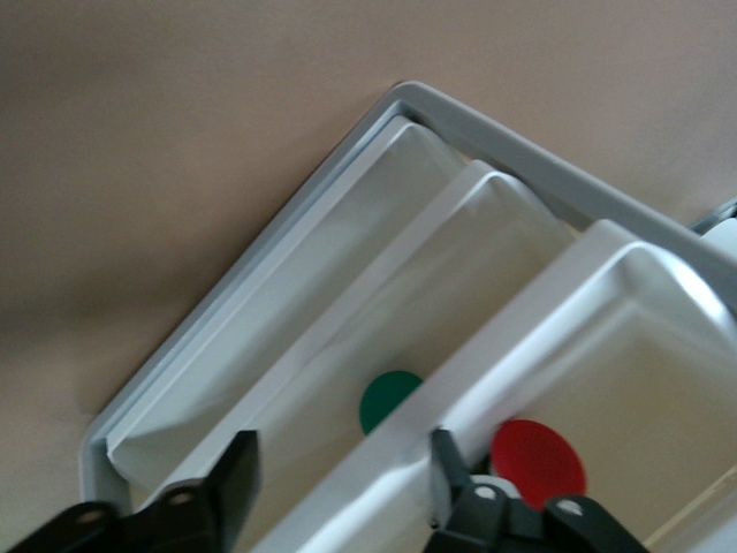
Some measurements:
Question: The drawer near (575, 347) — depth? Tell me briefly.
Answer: The camera is 169 mm from the drawer near (575, 347).

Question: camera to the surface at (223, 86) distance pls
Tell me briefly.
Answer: The camera is 193 mm from the surface at (223, 86).

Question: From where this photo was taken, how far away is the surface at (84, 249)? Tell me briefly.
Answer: 206 mm or so.

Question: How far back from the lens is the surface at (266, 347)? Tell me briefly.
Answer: I'd estimate 263 mm.

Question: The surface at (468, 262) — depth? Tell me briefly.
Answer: Its depth is about 191 mm.

